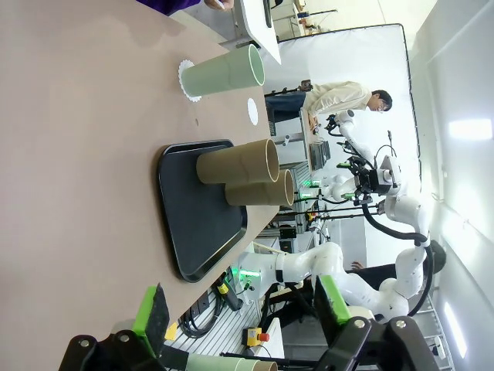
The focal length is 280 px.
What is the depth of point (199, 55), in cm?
62.8
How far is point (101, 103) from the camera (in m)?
0.349
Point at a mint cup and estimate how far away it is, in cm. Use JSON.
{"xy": [239, 69], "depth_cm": 49.7}
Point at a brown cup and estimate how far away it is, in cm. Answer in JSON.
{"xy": [249, 162], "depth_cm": 52.0}
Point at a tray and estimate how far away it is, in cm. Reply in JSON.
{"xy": [204, 227], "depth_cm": 59.0}
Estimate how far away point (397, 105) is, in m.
3.001
